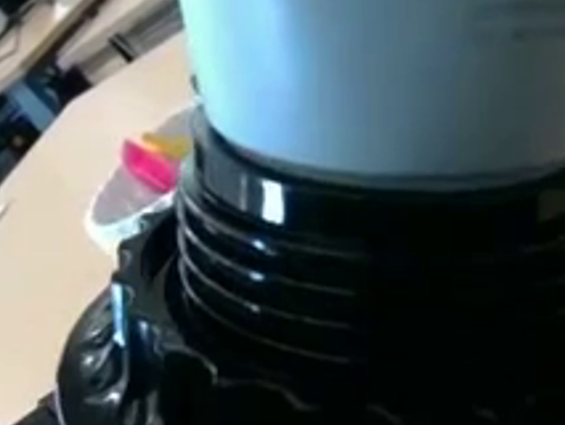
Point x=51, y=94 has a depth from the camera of 114.9 inches.
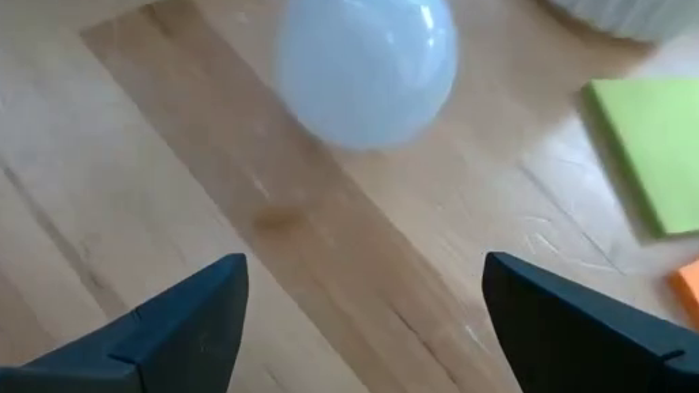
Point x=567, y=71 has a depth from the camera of 8.5 inches.
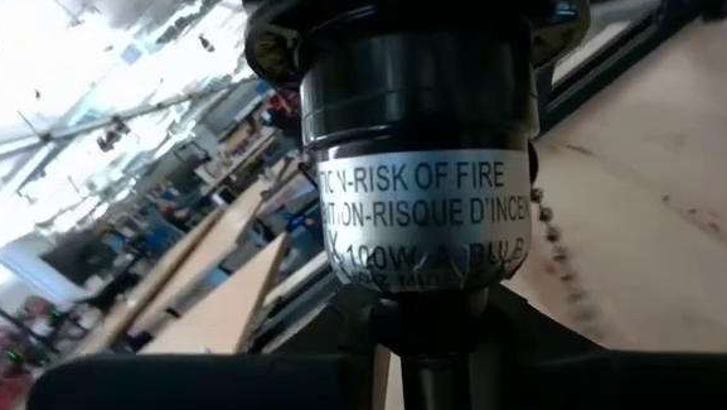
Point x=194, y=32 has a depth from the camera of 152.0 inches.
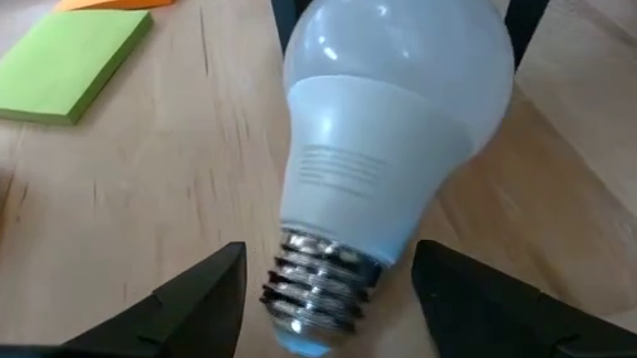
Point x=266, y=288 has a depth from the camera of 3.3 inches.
